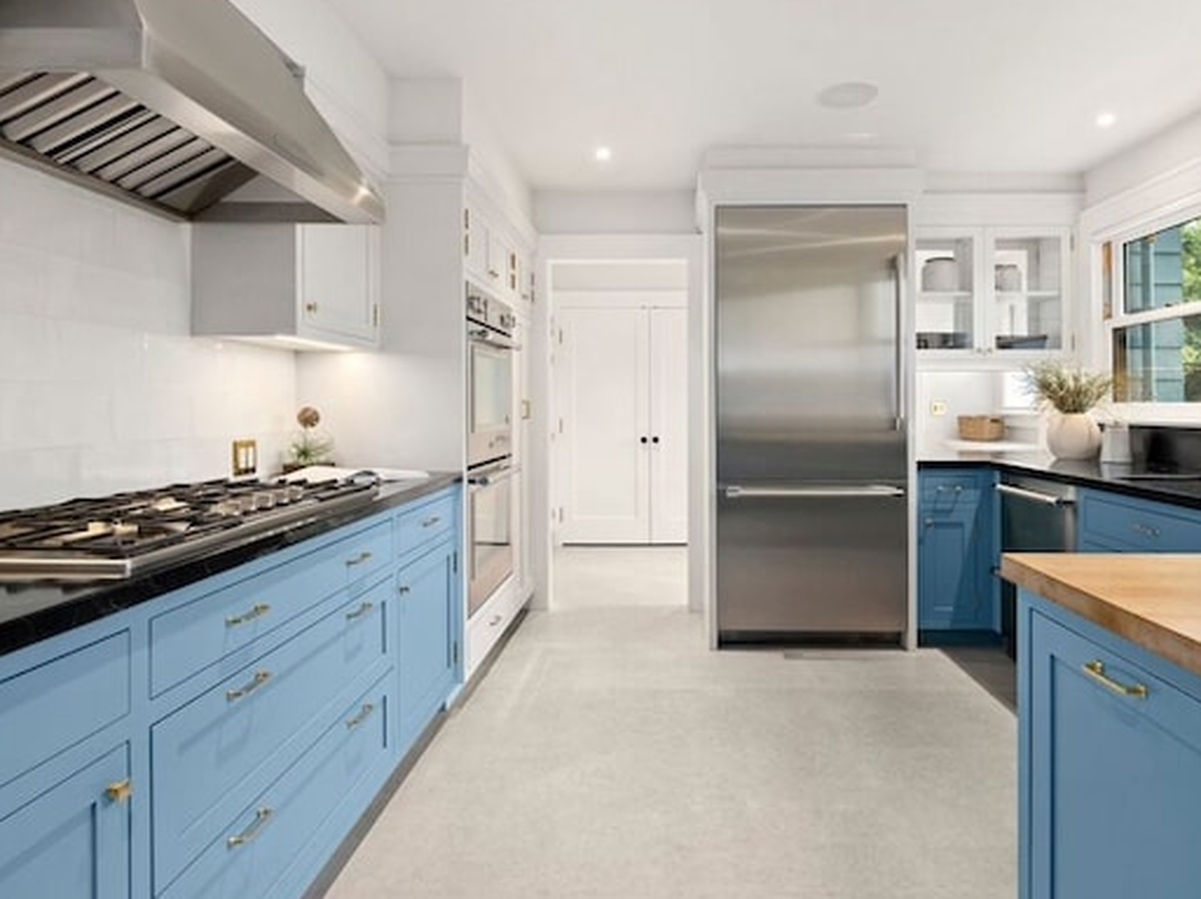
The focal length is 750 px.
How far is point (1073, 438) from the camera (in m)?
3.56
